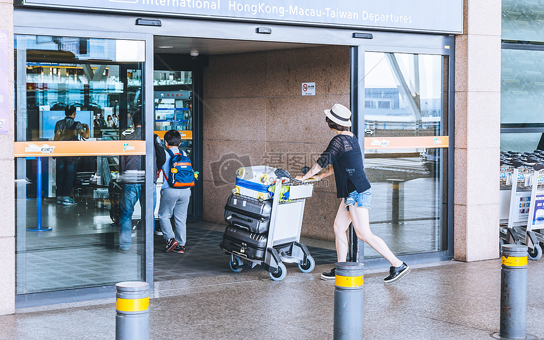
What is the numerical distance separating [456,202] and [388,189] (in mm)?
908

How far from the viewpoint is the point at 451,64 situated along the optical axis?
8.62 metres

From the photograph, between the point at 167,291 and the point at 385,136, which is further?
the point at 385,136

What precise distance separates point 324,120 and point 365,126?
68.7 inches

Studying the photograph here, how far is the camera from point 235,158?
1140cm

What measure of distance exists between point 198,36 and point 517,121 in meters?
5.77

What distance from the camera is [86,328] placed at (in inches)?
218

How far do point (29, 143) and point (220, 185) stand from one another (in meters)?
5.68

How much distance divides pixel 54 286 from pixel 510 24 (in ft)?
23.8

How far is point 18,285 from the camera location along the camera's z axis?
243 inches

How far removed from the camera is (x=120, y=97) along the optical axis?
261 inches

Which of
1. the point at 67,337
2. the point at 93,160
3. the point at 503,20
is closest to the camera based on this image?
the point at 67,337

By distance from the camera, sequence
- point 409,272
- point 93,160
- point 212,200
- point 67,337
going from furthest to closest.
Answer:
point 212,200
point 409,272
point 93,160
point 67,337

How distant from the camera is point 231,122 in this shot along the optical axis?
37.6ft

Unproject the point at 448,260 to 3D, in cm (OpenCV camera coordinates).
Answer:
(228, 116, 877)

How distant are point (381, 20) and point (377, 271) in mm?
2945

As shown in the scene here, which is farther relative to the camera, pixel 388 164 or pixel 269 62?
pixel 269 62

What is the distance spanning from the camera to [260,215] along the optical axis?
7.43 meters

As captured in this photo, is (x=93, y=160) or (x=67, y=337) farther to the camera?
(x=93, y=160)

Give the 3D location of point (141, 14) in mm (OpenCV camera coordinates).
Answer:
(-1256, -1493, 6547)

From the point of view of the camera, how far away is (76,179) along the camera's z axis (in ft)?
21.2

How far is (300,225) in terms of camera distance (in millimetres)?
7781

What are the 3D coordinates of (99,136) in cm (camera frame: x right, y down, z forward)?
(-164, -32, 649)
